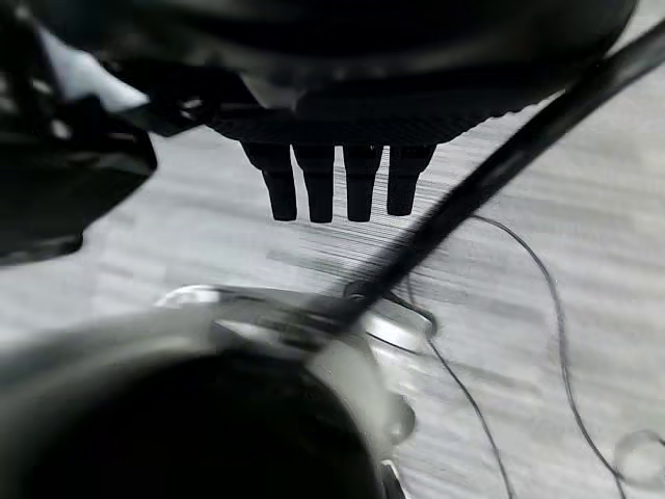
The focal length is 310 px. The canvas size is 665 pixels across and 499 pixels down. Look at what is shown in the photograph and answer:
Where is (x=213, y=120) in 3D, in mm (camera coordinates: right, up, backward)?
(-25, 30, -67)

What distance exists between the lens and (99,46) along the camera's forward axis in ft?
0.175

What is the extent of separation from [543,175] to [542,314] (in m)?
0.291

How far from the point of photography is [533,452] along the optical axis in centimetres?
66.6

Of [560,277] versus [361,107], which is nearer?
[361,107]

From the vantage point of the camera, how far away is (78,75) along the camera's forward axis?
63 mm

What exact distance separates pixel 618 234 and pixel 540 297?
0.194 m

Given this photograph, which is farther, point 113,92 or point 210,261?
point 210,261

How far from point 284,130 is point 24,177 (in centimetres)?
7.6

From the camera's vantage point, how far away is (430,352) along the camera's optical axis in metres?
0.699

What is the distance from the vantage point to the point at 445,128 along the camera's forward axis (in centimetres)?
7.0

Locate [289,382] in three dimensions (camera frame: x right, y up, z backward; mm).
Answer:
(-27, -78, -200)

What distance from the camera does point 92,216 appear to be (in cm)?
11.5

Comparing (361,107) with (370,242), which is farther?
(370,242)

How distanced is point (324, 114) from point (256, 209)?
77.8 centimetres

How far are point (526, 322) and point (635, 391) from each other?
24.8 centimetres

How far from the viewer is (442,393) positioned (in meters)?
0.696

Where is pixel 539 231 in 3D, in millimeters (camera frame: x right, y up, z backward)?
(435, 60, -658)

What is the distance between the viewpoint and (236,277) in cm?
81.4

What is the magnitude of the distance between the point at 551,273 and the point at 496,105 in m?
0.733

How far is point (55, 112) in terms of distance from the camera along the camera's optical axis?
0.067 m
